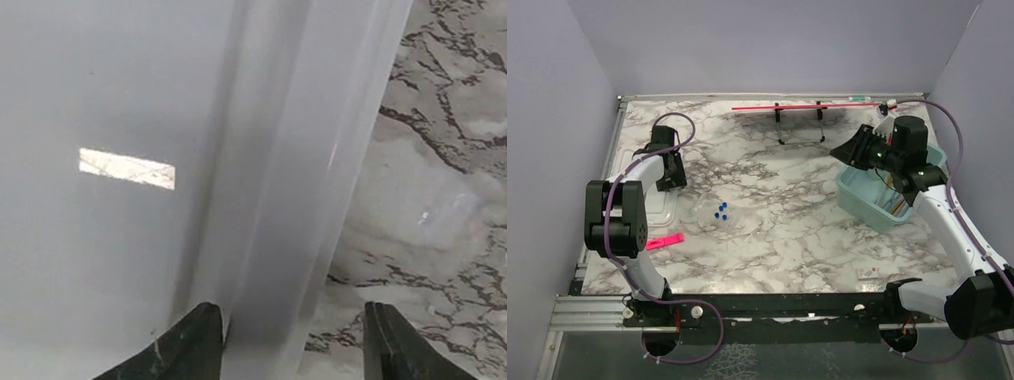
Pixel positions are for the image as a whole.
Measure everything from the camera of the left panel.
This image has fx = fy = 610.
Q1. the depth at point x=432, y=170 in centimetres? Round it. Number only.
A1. 15

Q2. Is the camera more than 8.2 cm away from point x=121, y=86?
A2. Yes

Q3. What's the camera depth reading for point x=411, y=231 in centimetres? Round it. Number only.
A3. 15

